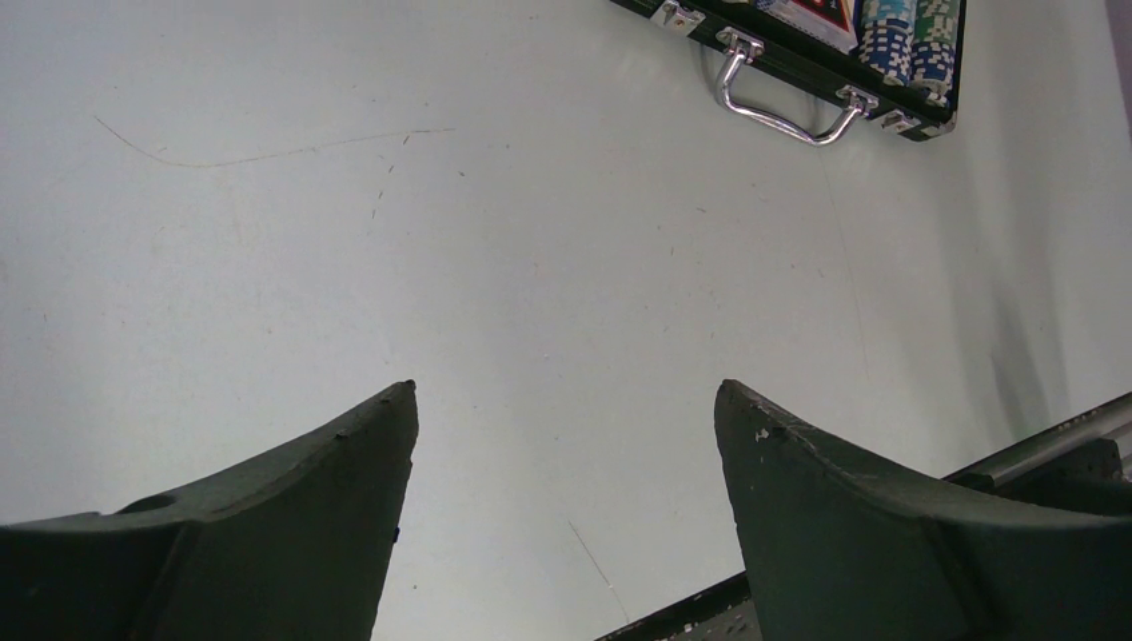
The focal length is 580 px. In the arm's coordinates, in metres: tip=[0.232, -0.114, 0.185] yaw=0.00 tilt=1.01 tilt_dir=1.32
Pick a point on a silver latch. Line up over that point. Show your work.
Silver latch: at (681, 26)
Spot straight below the gripper: (448, 383)
Error right in the image ≈ 0.142 m
Error up in the image ≈ 0.226 m
Image right, in the arm's axes = (cos(yaw), sin(yaw)) = (cos(0.00), sin(0.00)) = (1.000, 0.000)
Image up, in the arm's axes = (-sin(yaw), cos(yaw)) = (0.000, 1.000)
Move = error right × image right + error up × image up = 0.142 × (1.000, 0.000) + 0.226 × (0.000, 1.000) = (0.142, 0.226) m
New position = tip + move = (0.232, -0.114) + (0.142, 0.226) = (0.374, 0.112) m
Length of the move = √(0.142² + 0.226²) = 0.267 m
Lined up before the move (within 0.02 m)? 0.267 ≥ 0.02, so no
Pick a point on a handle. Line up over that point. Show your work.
Handle: at (744, 47)
Spot straight below the gripper: (448, 383)
Error right in the image ≈ 0.182 m
Error up in the image ≈ 0.214 m
Image right, in the arm's axes = (cos(yaw), sin(yaw)) = (cos(0.00), sin(0.00)) = (1.000, 0.000)
Image up, in the arm's axes = (-sin(yaw), cos(yaw)) = (0.000, 1.000)
Move = error right × image right + error up × image up = 0.182 × (1.000, 0.000) + 0.214 × (0.000, 1.000) = (0.182, 0.214) m
New position = tip + move = (0.232, -0.114) + (0.182, 0.214) = (0.414, 0.100) m
Length of the move = √(0.182² + 0.214²) = 0.281 m
Lined up before the move (within 0.02 m)? 0.281 ≥ 0.02, so no
